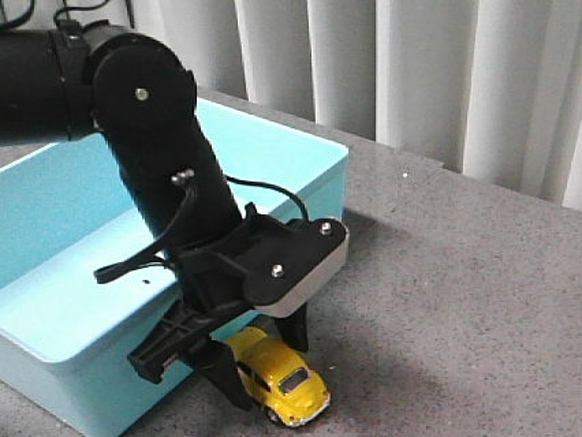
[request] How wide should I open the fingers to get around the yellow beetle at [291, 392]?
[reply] 4.8 centimetres
